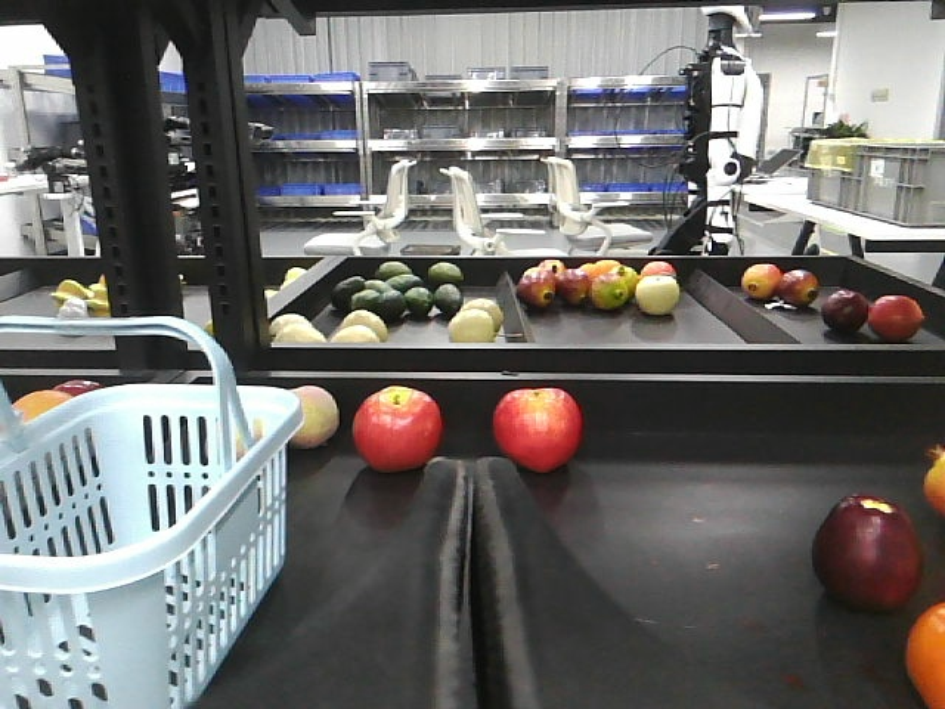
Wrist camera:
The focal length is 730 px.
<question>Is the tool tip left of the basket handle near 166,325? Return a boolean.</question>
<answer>False</answer>
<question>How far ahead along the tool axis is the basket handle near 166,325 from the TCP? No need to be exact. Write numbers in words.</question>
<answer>Three hundred forty-two millimetres.</answer>
